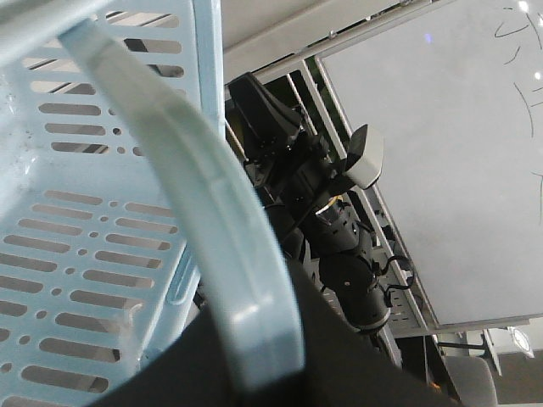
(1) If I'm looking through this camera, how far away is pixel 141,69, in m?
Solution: 0.101 meters.
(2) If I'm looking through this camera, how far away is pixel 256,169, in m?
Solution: 0.381 meters.
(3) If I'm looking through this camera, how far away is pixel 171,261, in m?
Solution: 0.290 meters.
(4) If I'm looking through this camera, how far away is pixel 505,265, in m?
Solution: 1.309 meters.
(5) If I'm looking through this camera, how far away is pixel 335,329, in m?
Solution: 0.077 meters.
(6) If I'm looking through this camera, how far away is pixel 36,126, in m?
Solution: 0.331 meters.
